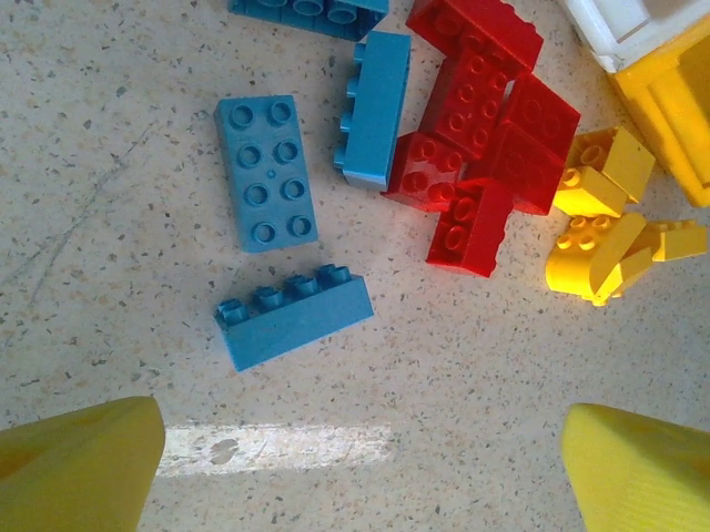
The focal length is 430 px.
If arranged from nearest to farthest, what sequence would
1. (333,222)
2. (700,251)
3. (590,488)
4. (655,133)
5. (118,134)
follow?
(590,488) < (118,134) < (333,222) < (655,133) < (700,251)

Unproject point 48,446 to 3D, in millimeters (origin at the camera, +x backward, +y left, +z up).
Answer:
(-69, 50, -29)

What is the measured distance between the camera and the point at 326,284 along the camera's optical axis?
0.191m

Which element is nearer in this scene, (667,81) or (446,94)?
(446,94)

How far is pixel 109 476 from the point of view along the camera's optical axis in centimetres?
7.6

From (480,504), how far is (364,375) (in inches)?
4.93

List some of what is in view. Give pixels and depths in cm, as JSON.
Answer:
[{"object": "red legos", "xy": [487, 122], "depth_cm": 22.3}, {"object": "flat blue lego", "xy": [265, 172], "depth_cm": 18.2}]

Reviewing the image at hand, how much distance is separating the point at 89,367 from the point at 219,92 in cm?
12.9

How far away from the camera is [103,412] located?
81mm

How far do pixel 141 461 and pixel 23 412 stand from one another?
0.121m

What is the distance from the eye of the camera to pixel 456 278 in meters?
0.249

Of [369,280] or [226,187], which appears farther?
[369,280]

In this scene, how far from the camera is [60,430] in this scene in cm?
7.3

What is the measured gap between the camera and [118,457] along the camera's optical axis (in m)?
0.078

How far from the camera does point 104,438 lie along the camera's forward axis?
74 mm

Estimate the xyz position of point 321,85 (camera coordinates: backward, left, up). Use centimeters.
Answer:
(-20.8, 1.6, 8.7)

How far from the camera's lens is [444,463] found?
255 millimetres

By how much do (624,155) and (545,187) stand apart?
59 mm
